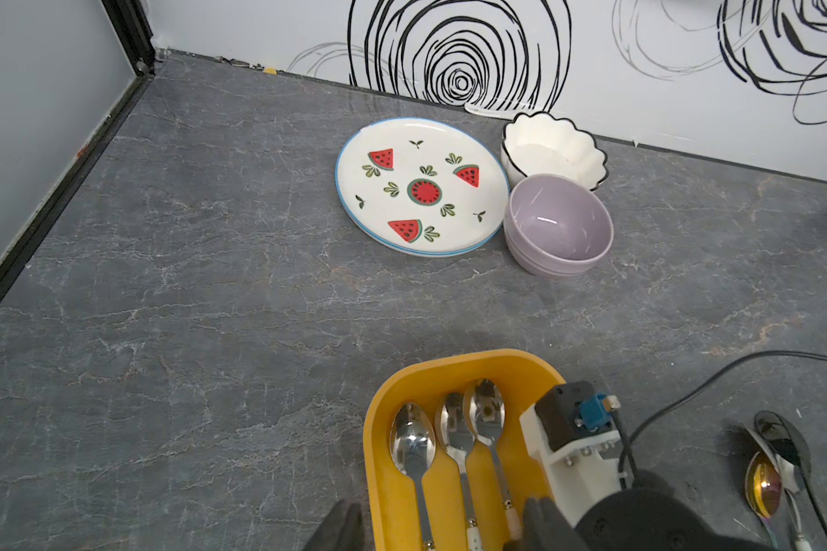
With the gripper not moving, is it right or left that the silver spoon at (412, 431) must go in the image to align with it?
right
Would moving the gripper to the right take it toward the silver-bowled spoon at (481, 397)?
Yes
